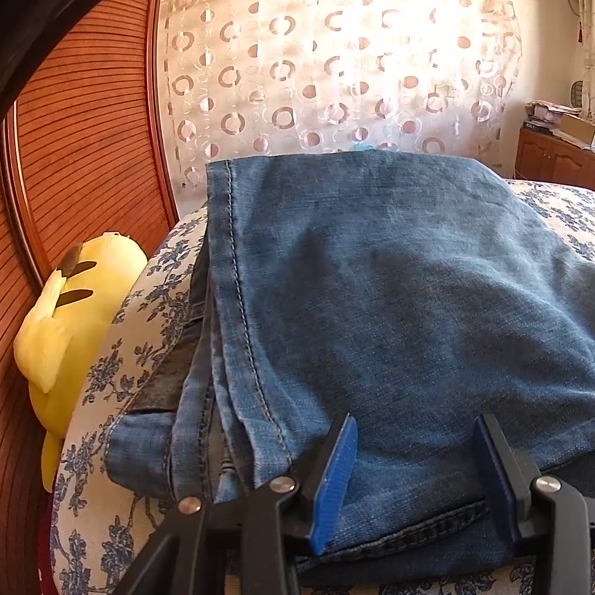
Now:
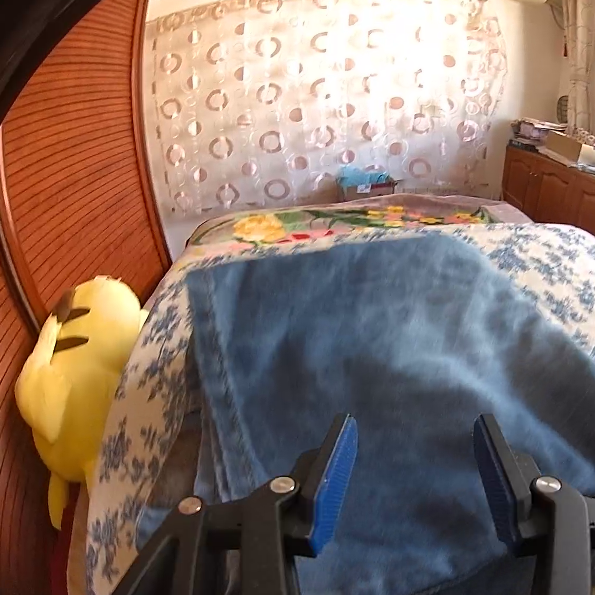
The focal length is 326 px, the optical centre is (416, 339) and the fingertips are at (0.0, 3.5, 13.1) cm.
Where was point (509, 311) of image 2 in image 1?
[539, 236]
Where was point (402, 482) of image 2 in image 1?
[433, 383]
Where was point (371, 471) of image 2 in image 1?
[398, 370]
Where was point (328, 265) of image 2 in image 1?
[357, 166]
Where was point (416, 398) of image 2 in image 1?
[452, 291]
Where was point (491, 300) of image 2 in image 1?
[521, 223]
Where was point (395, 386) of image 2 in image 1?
[428, 277]
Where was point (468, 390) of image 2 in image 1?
[508, 289]
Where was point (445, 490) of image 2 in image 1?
[481, 395]
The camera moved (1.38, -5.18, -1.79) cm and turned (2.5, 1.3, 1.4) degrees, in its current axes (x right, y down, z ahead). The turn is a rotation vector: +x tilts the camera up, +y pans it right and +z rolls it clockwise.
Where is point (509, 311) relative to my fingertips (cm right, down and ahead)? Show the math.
Same point in image 1: (539, 236)
Lens distortion: too large to triangulate
Estimated depth ≈ 25.9 cm
Right of the camera ≈ 7.6 cm
Down from the camera ≈ -2.3 cm
From the fingertips = (right, down, depth) − fingertips = (7.6, -2.3, 25.9) − (0.0, 3.5, 13.1) = (7.6, -5.8, 12.8) cm
Would closing now pinch that exact spot? no
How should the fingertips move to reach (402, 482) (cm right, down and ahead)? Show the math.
Same point in image 1: (433, 383)
Lens distortion: too large to triangulate
Estimated depth ≈ 14.8 cm
Right of the camera ≈ -0.7 cm
Down from the camera ≈ 6.9 cm
From the fingertips = (right, down, depth) − fingertips = (-0.7, 6.9, 14.8) − (0.0, 3.5, 13.1) = (-0.7, 3.4, 1.7) cm
Would closing now pinch that exact spot? no
